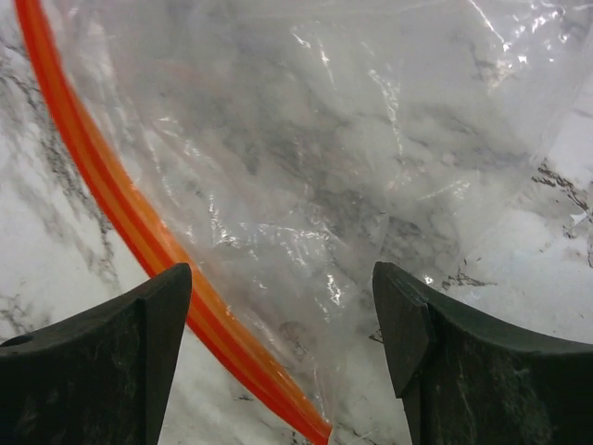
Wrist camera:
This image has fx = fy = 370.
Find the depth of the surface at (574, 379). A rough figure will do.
5 cm
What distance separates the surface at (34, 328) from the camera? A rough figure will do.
22 cm
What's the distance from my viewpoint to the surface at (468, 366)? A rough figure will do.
7 cm
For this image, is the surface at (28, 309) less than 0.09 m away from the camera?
no
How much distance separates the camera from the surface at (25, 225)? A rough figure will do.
21 cm
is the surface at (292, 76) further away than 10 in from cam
no
